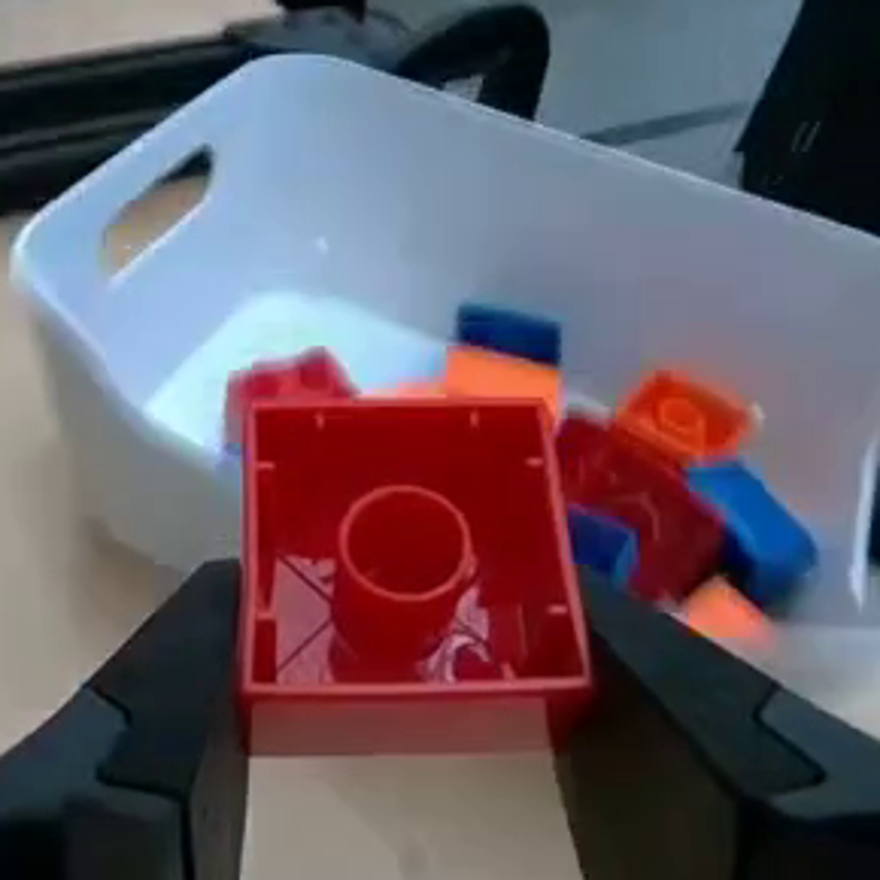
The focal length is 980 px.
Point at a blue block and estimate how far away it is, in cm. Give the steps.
Position in the image: (520, 335)
Edges: (456, 319), (559, 344)
Size in the image = √((559 − 456)² + (344 − 319)²) = 106 px
Actual size ≈ 3.3 cm
Depth = focal length × actual size ÷ size in the image = 980 × 3.3 ÷ 106 = 30.5 cm
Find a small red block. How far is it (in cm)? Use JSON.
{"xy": [304, 374], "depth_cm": 26.8}
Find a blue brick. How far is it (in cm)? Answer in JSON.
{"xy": [599, 535], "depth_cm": 22.0}
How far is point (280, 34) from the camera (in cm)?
44.3
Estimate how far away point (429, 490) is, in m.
0.10
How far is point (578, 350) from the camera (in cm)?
31.0
